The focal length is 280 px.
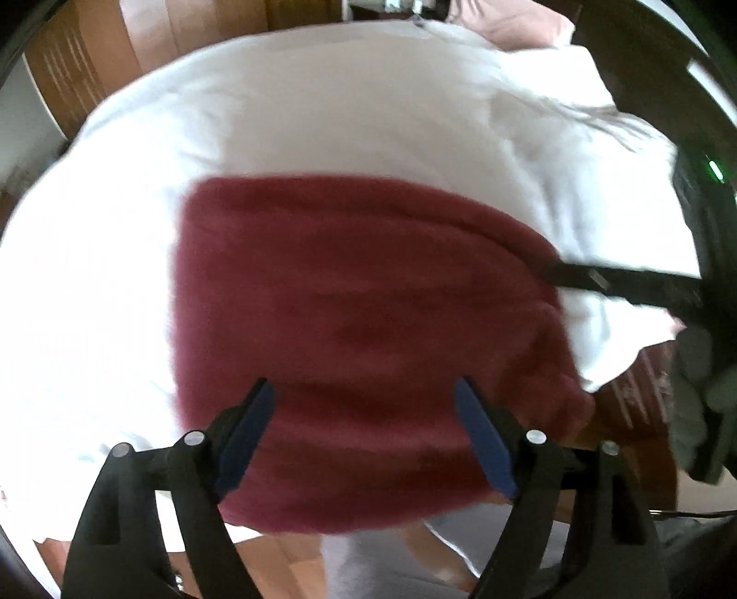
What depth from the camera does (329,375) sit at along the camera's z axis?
16.4 cm

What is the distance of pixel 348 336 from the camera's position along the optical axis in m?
0.17

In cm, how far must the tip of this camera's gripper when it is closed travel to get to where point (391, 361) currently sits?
4.1

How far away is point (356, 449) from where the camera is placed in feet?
0.50

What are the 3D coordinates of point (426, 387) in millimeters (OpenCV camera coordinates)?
(36, 50, 164)

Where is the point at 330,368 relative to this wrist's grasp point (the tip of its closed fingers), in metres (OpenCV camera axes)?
(-0.021, 0.003, 0.034)

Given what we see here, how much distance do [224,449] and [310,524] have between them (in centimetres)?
10.9

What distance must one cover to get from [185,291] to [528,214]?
0.39m

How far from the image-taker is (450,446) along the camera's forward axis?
0.15 metres

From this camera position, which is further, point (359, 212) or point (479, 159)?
point (479, 159)

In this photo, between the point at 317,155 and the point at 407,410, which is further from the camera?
the point at 317,155

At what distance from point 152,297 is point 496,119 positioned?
55.7 cm

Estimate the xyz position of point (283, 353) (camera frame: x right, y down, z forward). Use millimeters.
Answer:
(-51, 29, 166)

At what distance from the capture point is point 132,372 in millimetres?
251

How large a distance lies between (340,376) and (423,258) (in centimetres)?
9.3

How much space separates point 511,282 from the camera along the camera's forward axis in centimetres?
18.6

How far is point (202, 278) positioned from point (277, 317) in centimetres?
6.4

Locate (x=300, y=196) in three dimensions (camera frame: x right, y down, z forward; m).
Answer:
(-0.047, -0.076, 0.185)

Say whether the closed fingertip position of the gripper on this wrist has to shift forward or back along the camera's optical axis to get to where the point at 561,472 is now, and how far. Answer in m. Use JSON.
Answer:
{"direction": "back", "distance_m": 0.077}

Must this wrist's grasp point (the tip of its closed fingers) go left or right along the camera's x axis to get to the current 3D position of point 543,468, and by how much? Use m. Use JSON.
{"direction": "right", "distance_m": 0.049}

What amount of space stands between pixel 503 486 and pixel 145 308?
361mm

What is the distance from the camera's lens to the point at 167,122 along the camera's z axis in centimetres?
30.8

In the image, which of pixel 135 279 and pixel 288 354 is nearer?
pixel 288 354

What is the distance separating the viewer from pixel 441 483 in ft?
0.48

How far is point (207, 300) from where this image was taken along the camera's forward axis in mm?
171
